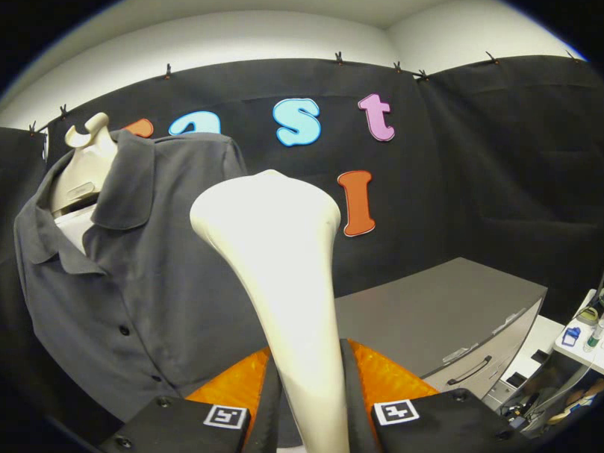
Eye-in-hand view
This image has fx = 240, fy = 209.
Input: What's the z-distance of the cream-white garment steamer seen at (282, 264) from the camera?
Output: 11.7 centimeters
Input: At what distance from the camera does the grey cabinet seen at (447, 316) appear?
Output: 38.2 centimeters
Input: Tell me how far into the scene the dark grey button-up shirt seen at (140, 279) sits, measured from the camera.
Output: 24.5 centimeters
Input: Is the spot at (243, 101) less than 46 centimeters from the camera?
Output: No
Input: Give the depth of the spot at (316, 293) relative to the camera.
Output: 11.6 centimeters
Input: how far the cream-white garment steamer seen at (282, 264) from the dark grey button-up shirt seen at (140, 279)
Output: 23.3 centimeters
